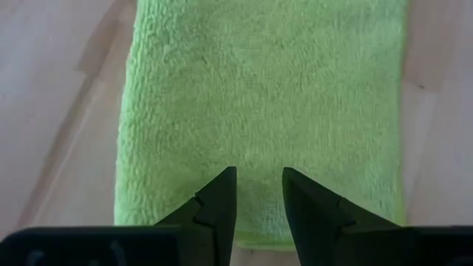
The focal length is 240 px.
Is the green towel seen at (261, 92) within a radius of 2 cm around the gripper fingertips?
Nope.
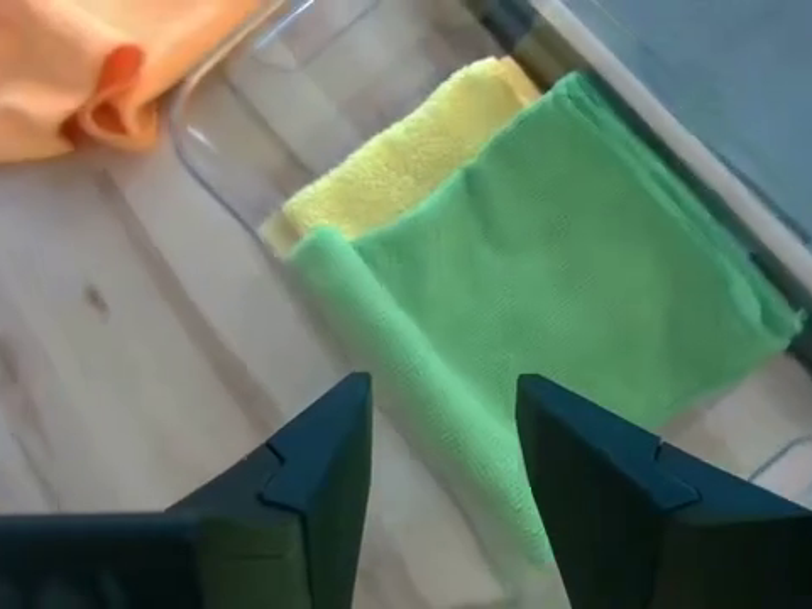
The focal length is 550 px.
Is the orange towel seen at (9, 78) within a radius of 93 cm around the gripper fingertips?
Yep.
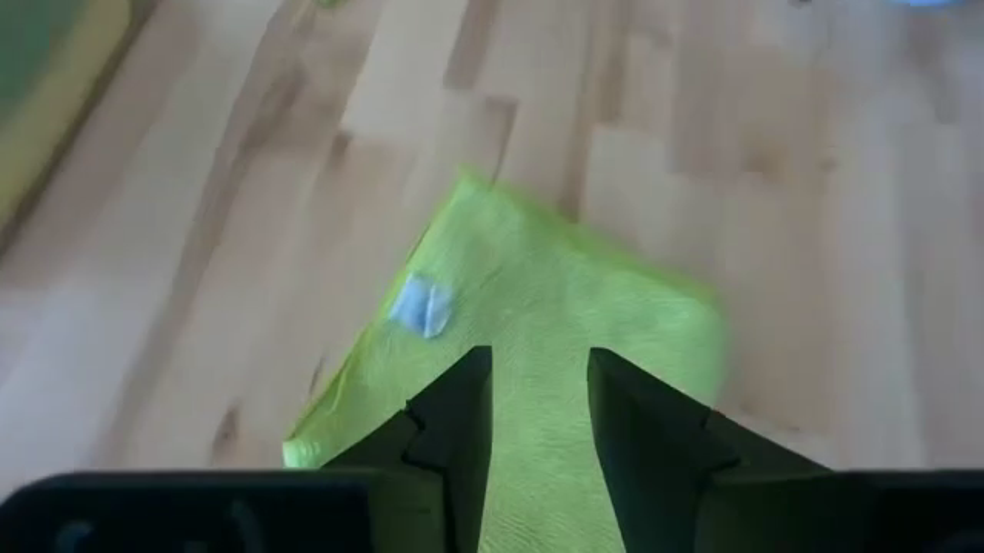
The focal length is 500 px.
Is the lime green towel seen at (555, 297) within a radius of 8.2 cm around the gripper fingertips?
Nope.
